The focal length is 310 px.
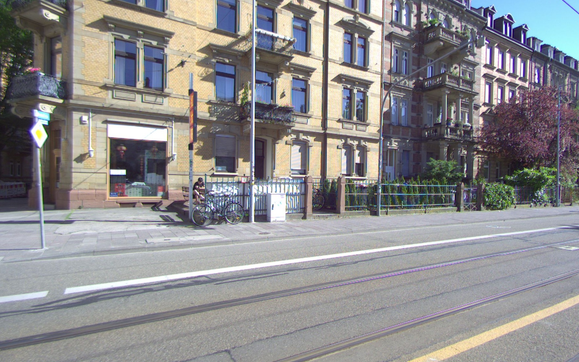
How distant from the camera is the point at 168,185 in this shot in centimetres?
1524

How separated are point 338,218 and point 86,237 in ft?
26.5

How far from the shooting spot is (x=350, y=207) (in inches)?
528

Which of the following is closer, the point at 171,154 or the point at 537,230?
the point at 537,230

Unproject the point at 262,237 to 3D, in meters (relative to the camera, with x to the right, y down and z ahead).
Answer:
(-0.74, 1.47, 8.53)

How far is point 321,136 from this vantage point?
19945 millimetres

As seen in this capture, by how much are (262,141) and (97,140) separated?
28.7 ft

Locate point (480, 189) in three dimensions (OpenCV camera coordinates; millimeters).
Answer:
(11205, 470, 18124)

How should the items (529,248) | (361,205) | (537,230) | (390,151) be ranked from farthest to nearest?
1. (390,151)
2. (361,205)
3. (537,230)
4. (529,248)

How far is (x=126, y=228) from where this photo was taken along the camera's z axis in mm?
8824

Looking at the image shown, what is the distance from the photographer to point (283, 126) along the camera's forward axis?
17600mm

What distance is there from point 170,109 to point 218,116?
2385 millimetres

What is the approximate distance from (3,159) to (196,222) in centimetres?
3507

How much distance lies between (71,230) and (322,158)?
46.6 ft

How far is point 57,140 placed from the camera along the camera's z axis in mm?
14461

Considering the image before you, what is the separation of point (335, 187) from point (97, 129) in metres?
10.6

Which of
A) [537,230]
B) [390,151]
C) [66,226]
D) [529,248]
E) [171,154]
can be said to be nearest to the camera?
[529,248]

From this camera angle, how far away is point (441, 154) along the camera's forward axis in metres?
22.9

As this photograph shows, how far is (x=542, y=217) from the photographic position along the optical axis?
1460 centimetres

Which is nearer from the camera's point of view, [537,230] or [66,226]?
[66,226]

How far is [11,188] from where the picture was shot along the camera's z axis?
81.8ft

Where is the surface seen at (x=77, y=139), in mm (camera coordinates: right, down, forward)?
(-8997, -1707, 13431)

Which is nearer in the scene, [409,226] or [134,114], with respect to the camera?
[409,226]
